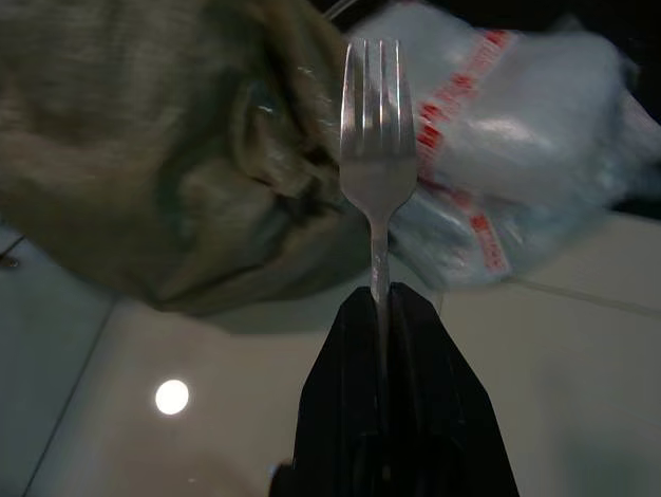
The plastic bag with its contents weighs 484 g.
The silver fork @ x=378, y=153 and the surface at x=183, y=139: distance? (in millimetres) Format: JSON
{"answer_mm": 349}
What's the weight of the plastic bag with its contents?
484 g
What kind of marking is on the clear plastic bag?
Red printed stripes
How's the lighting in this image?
Dim, with a bright glare spot
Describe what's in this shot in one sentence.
A black gripper holds a metal fork with its tines pointing away, above a pale tiled surface with a dull greenish-brown sack and a clear plastic bag on it.
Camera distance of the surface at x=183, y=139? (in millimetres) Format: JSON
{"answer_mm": 429}
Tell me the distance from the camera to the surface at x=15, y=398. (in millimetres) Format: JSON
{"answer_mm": 826}
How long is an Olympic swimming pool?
An Olympic swimming pool is 50 metres long.
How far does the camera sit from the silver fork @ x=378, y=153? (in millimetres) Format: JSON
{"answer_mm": 129}
